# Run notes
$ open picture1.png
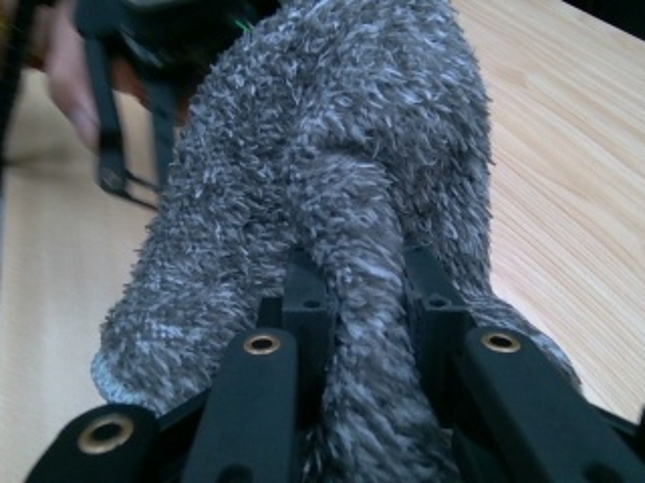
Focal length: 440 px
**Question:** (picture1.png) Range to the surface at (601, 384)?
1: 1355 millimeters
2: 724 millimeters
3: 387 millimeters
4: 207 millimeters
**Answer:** 4

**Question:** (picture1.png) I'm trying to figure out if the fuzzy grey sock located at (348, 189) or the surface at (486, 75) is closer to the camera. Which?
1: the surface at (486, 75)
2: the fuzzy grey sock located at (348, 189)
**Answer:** 2

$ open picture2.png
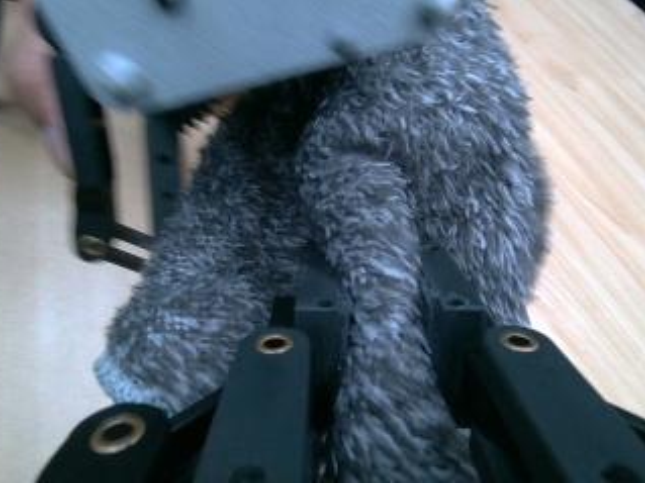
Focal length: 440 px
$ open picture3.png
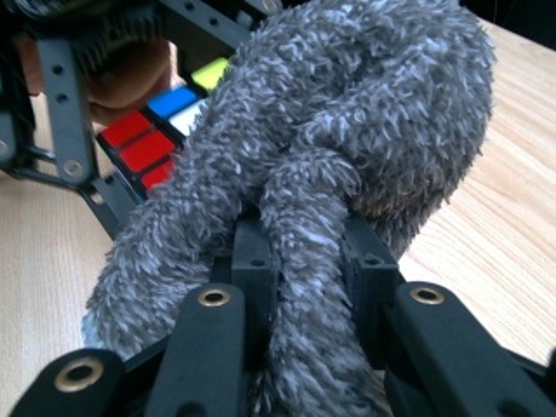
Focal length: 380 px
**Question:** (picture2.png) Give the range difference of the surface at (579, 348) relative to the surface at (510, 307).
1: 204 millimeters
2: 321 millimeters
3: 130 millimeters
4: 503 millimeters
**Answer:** 3

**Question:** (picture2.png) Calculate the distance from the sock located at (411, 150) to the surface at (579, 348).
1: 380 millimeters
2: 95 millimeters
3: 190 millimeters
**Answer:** 3

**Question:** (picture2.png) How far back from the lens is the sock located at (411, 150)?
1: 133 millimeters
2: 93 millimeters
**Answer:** 2

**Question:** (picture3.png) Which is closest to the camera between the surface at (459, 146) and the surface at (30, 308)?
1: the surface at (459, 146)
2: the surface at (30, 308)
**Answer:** 1

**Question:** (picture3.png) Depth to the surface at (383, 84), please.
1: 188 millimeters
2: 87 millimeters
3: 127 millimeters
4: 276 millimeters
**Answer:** 2

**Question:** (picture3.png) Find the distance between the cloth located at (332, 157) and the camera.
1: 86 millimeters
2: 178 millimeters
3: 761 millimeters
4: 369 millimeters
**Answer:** 1

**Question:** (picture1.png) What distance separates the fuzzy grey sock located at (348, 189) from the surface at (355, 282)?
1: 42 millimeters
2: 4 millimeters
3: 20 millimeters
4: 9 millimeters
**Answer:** 3

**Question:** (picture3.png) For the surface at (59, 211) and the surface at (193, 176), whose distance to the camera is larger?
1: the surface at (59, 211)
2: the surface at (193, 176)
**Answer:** 1

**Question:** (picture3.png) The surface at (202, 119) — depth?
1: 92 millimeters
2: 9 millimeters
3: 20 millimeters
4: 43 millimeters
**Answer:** 1

